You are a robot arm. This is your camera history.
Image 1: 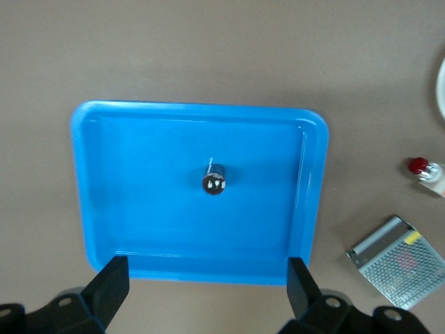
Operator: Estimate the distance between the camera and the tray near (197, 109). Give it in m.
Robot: 0.335
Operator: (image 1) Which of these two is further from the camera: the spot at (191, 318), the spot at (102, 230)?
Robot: spot at (191, 318)
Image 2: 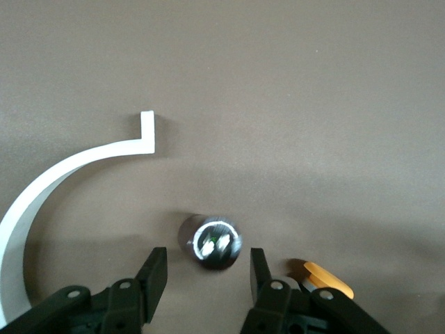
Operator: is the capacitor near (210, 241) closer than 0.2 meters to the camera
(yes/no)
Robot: yes
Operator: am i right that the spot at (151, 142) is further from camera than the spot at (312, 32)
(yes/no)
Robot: no
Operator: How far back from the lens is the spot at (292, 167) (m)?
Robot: 0.205
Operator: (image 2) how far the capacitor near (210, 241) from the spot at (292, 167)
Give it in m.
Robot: 0.094
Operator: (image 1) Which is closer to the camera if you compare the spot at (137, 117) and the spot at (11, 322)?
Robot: spot at (11, 322)
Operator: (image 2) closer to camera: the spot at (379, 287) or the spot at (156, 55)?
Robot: spot at (156, 55)
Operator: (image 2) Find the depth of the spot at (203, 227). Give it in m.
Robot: 0.145
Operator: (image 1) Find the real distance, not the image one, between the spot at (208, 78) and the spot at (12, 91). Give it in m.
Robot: 0.265
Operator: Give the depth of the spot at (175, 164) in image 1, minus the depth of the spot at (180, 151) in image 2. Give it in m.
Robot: 0.203
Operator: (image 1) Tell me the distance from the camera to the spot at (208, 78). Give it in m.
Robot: 0.355
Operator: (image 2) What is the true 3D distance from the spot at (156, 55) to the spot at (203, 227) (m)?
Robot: 0.118
